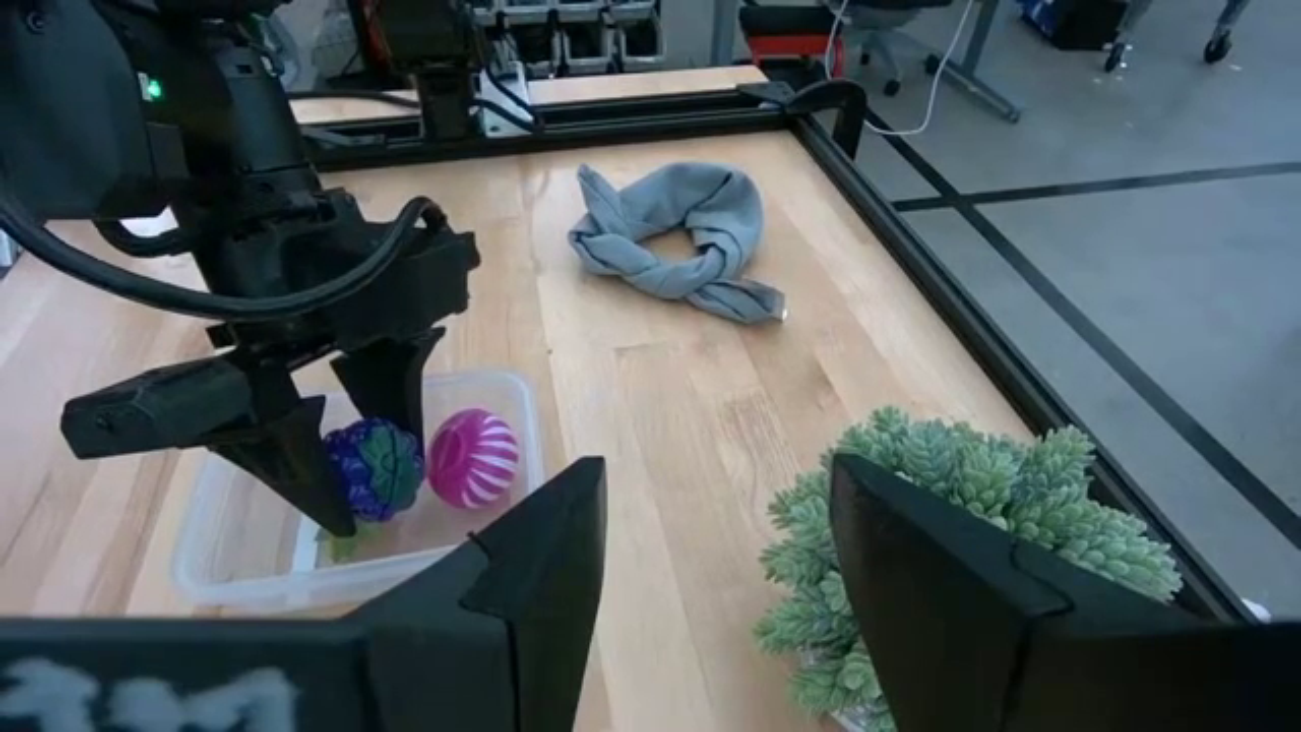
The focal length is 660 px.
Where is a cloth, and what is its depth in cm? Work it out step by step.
Position in the image: (698, 196)
Opposite edges: (570, 242), (757, 242)
Size in pixels = 757 − 570 = 187 px
Actual size ≈ 15.1 cm
Distance from the camera = focal length × actual size / size in pixels = 660 × 15.1 / 187 = 53.3 cm
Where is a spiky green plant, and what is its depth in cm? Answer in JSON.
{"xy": [1013, 480], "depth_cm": 23.7}
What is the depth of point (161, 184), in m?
0.208
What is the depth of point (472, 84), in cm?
65.1
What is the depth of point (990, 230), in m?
2.123
